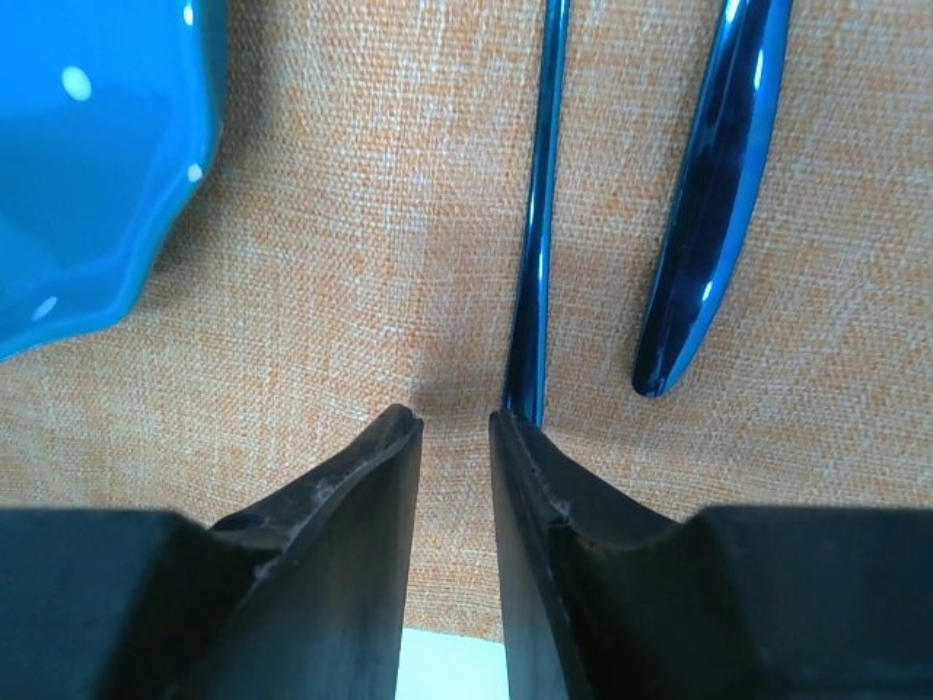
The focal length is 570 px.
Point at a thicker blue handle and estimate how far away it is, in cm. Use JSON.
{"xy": [716, 190], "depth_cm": 12.2}
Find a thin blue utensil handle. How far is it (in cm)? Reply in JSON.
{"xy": [535, 190], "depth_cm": 13.2}
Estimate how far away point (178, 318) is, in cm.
16.9
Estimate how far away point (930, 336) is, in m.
0.137
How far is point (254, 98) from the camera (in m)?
0.137
